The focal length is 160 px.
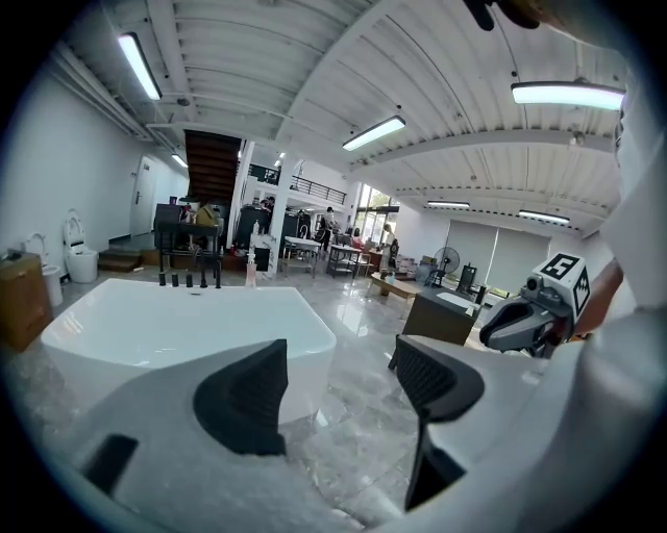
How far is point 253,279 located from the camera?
41.43 inches

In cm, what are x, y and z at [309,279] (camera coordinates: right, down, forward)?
(-64.0, 33.5, 335.9)

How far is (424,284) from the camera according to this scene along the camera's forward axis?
5.173 m

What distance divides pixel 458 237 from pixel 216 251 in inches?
276.27

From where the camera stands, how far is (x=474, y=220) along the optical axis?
4.147 m

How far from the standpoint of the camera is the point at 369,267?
4.753 metres

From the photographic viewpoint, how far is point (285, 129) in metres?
2.123

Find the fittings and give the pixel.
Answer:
(189, 280)

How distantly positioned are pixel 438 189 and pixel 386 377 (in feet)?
14.558

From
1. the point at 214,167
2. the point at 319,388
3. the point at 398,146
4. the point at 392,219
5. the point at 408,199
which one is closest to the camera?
the point at 319,388

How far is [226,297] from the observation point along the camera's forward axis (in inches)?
35.47

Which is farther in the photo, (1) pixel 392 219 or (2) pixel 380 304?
(1) pixel 392 219

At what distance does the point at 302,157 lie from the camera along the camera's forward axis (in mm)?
2990

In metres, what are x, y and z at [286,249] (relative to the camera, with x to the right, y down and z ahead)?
(-1.217, -0.345, 3.532)

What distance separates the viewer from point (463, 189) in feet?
9.892

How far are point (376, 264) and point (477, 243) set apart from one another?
3652 mm

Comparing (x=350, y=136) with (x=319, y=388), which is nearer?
(x=319, y=388)

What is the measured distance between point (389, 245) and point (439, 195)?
2.104 metres

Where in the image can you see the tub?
(187, 323)
